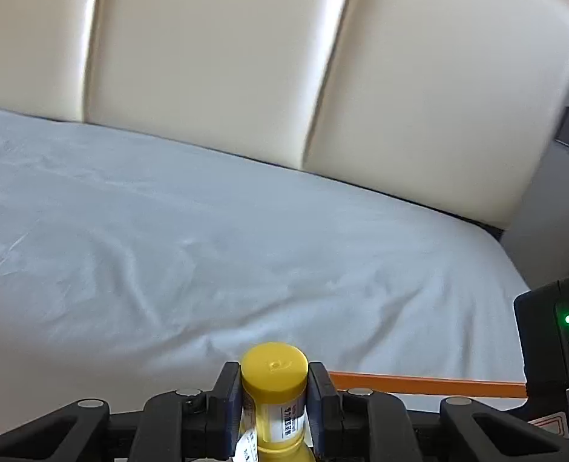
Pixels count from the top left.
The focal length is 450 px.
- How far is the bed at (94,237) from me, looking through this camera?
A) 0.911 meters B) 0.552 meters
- B)
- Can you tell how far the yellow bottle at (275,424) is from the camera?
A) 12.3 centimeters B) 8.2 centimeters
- A)
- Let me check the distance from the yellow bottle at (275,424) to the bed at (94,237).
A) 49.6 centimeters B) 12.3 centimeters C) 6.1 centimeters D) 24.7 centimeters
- A)
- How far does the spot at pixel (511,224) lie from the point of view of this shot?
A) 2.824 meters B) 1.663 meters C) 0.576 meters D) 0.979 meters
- D)
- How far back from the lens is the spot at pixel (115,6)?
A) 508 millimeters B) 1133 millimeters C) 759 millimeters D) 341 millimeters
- C)
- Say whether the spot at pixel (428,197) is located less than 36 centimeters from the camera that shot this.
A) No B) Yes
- A)
